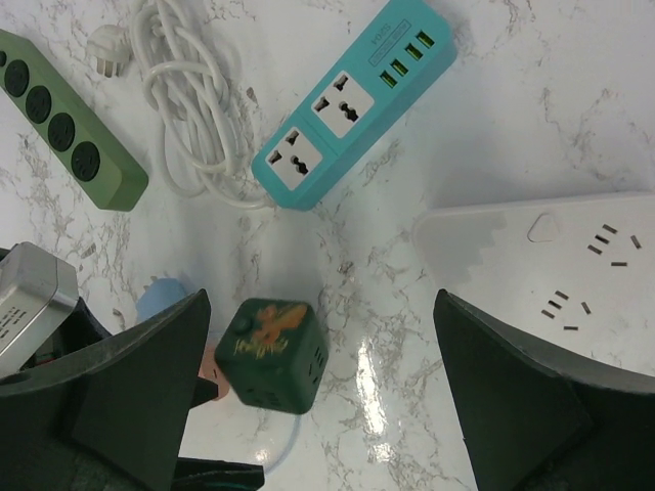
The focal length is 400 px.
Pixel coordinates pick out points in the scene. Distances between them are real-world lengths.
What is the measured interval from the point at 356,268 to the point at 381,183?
64mm

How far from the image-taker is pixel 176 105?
34.3 centimetres

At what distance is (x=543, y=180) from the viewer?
0.247 metres

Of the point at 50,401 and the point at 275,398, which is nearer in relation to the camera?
the point at 50,401

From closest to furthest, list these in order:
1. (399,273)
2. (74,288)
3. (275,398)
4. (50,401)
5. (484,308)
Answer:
(50,401) → (74,288) → (484,308) → (275,398) → (399,273)

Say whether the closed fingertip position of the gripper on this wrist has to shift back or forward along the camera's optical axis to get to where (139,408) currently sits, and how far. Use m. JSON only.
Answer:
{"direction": "back", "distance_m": 0.054}

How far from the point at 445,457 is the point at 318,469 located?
101mm

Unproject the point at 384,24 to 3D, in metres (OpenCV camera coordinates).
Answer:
(0.037, -0.141, 0.252)

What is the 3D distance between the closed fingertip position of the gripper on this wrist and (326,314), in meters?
0.162

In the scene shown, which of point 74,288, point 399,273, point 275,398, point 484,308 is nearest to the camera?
point 74,288

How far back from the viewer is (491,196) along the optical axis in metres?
0.260

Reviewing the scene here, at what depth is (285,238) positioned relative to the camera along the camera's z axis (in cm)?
32.0

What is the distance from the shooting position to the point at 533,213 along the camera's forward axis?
8.43 inches

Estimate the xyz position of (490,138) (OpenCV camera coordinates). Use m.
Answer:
(0.107, -0.070, 0.259)

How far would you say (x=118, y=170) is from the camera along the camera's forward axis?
35.1 cm

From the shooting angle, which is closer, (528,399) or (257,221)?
(528,399)

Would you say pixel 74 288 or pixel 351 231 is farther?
pixel 351 231

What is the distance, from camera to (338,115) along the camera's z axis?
267 millimetres

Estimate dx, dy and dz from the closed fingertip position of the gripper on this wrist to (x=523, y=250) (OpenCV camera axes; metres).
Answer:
(0.109, -0.019, 0.067)

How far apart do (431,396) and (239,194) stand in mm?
216

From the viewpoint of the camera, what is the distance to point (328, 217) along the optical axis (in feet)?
1.001

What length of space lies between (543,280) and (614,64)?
135 mm

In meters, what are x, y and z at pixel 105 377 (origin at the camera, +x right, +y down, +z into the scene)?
(-0.045, 0.027, 0.080)

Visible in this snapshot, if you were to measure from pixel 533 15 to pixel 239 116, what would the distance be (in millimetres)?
222

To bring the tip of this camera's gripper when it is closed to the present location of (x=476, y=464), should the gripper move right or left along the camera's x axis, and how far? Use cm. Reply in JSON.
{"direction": "right", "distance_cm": 4.4}

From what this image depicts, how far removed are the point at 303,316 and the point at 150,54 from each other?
0.259m

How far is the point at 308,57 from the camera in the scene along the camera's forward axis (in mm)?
307
